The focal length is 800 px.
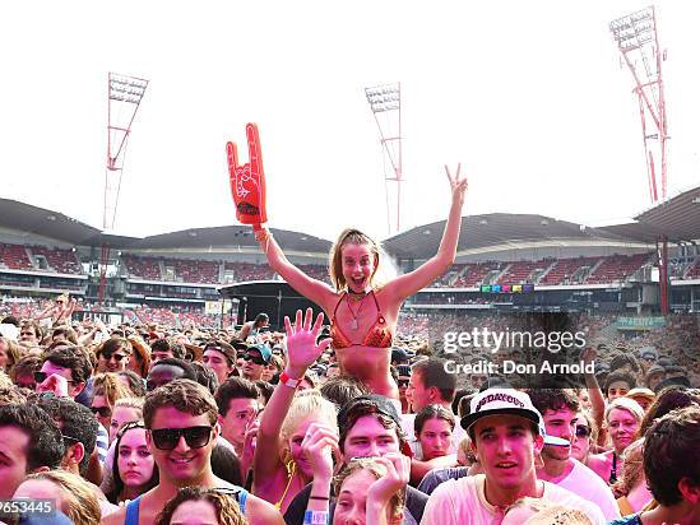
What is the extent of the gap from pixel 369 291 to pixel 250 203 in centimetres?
103

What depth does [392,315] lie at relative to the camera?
4.29 m

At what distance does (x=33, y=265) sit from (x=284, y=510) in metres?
61.1

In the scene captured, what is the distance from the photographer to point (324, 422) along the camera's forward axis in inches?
141

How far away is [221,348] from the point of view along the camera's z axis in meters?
7.00

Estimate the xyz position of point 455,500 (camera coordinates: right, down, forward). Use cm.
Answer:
(38, 86, 288)

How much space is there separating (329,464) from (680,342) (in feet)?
6.35

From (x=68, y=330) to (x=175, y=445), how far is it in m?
6.36

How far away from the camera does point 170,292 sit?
66.4 meters

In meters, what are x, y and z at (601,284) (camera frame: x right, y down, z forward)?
(14.15, 1.26, 44.82)

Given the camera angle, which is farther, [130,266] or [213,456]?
[130,266]

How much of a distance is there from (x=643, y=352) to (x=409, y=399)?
2696 millimetres

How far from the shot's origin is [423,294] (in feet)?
185

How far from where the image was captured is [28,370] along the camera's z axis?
5904 mm

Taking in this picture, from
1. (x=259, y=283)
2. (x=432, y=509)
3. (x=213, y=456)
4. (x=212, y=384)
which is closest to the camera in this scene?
(x=432, y=509)

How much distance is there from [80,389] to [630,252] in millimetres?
44961

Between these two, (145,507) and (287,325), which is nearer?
(145,507)

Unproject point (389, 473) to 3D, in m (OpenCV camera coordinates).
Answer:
(0.13, 0.70, 2.63)

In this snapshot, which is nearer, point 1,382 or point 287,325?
point 287,325

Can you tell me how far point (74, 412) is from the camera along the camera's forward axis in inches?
144

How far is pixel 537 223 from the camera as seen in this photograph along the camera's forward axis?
46140mm

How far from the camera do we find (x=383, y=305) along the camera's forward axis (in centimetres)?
424

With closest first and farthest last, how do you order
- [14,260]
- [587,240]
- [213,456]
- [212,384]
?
1. [213,456]
2. [212,384]
3. [587,240]
4. [14,260]
